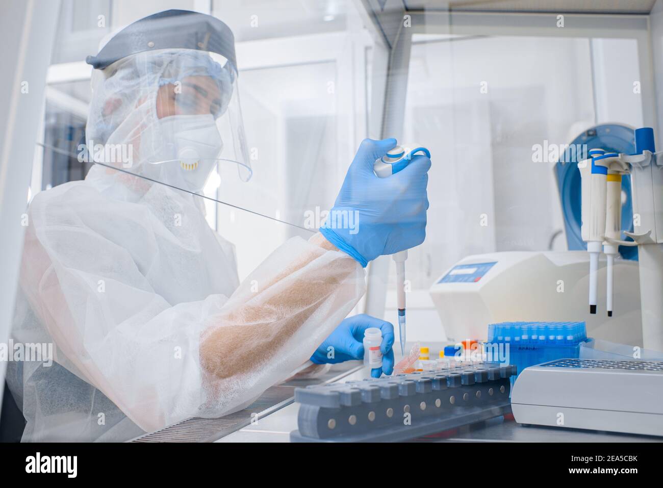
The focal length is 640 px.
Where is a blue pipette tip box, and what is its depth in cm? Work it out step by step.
Position in the image: (533, 341)
Edges: (484, 345), (586, 337)
Size in pixels = √((586 − 484)² + (345 − 337)²) = 102 px
Actual size ≈ 13.1 cm
Distance from the camera = focal length × actual size ÷ size in pixels = 640 × 13.1 ÷ 102 = 82.2 cm
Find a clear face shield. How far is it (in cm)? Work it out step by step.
Position in the image: (170, 114)
Edges: (93, 88), (245, 138)
Size in pixels = √((245 − 93)² + (138 − 88)²) = 160 px
Actual size ≈ 23.8 cm
Distance from the camera = focal length × actual size ÷ size in pixels = 640 × 23.8 ÷ 160 = 95.2 cm
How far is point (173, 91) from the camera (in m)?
0.966
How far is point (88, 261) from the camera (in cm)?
83.6
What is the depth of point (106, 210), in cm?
91.0
